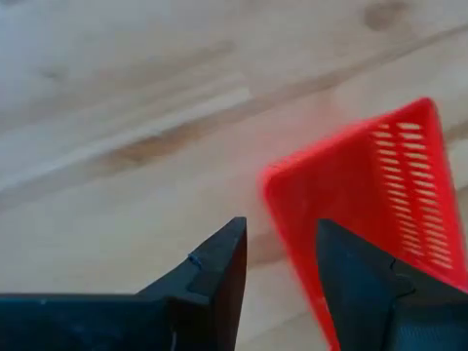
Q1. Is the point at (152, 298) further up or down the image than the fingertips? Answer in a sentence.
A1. The point at (152, 298) is further down in the image.

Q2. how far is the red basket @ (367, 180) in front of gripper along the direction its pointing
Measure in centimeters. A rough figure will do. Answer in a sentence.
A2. The along-axis distance from the fingertips to the red basket works out to 12 centimetres.

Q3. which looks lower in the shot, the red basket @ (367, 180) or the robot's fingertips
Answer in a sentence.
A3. In the shot, the robot's fingertips appear lower than the red basket @ (367, 180).

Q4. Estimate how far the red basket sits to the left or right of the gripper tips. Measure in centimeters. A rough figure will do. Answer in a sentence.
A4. The horizontal offset in the image from the tool tip to the red basket is 7 centimetres to the right.

